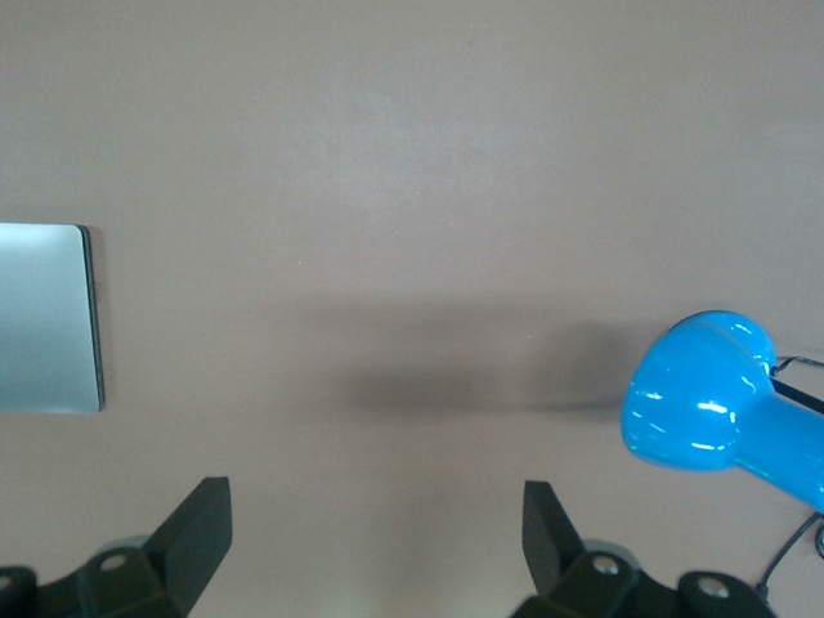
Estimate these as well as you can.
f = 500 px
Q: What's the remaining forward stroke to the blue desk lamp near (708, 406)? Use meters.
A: 0.159
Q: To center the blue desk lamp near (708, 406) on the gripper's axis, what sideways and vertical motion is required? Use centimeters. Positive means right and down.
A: [+20.6, +2.2]
